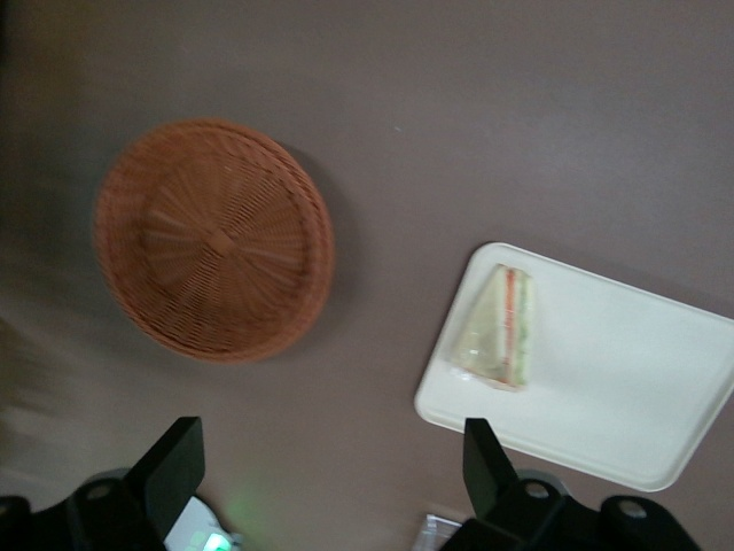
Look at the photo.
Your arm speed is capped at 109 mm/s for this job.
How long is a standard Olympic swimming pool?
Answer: 50 metres
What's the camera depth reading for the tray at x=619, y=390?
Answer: Roughly 58.8 cm.
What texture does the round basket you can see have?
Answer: It has a woven wicker texture.
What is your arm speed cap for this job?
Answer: 109 mm/s
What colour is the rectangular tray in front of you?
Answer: The rectangular tray is white.
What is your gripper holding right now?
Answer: Nothing
